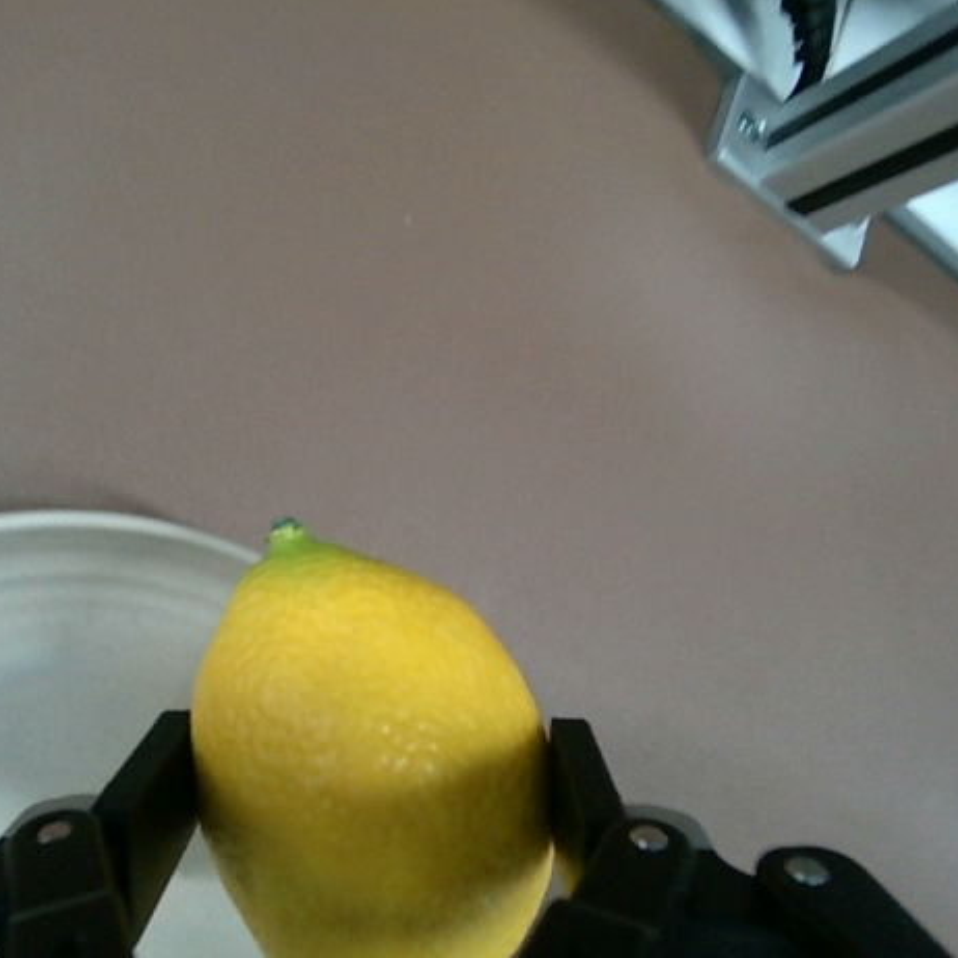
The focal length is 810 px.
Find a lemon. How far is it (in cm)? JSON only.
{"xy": [370, 745], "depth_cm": 12.7}
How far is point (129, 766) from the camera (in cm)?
13.3
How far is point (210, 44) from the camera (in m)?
0.221
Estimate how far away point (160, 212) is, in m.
0.211
